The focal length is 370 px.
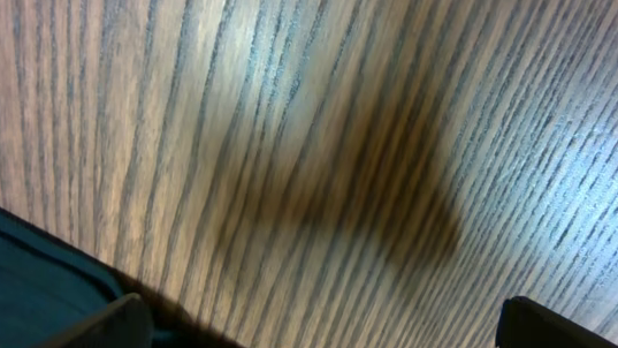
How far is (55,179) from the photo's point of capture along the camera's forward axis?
13.2 centimetres

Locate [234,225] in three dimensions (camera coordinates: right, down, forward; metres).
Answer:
(-0.025, 0.017, 0.125)

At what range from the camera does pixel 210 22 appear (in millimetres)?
104

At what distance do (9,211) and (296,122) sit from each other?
116 millimetres

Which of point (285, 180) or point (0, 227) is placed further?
point (0, 227)

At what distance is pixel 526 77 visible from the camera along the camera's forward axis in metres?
0.094

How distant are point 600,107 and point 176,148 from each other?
0.120 meters

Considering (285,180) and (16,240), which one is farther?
(16,240)

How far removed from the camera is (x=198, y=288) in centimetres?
13.7

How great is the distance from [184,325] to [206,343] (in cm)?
1.1

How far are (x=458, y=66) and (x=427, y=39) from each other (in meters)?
0.011

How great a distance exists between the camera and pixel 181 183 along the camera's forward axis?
0.405ft

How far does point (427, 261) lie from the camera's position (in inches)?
4.59

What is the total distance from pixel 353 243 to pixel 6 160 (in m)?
0.123

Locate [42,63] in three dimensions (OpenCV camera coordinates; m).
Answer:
(-0.082, -0.034, 0.117)

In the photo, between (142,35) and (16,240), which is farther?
(16,240)

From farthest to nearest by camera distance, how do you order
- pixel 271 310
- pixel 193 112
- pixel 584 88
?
pixel 271 310 → pixel 193 112 → pixel 584 88

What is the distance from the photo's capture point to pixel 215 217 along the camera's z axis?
0.411 ft

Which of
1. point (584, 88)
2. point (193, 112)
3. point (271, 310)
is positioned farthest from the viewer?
point (271, 310)

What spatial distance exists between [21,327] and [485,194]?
0.189m

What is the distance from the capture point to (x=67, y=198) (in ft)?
0.439

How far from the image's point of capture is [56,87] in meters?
0.119

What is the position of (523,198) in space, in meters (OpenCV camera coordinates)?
(0.062, 0.007, 0.105)
